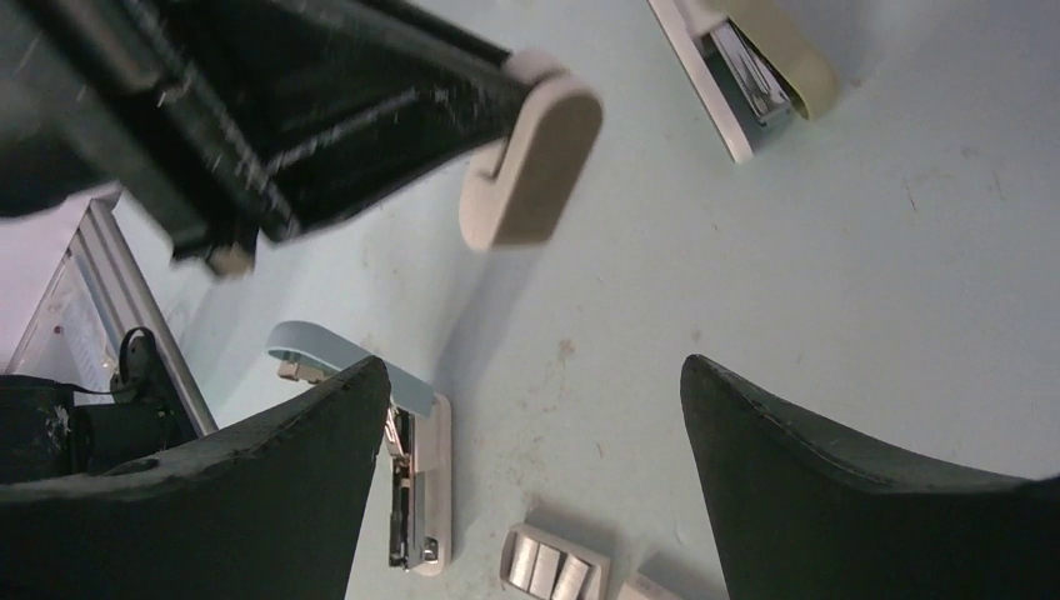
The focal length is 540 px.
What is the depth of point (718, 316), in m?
0.259
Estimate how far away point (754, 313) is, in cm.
25.1
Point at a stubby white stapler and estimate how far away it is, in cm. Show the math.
Location: (531, 163)
Edge pixels: (496, 247), (565, 69)
Size in the image = √((565 - 496)² + (247 - 69)²) = 191 px
True size ≈ 5.9 cm
Distance = focal length × true size / size in the image = 540 × 5.9 / 191 = 16.7 cm
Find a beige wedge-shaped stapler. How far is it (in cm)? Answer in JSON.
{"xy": [750, 56], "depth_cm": 24.3}
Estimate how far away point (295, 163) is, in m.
0.138
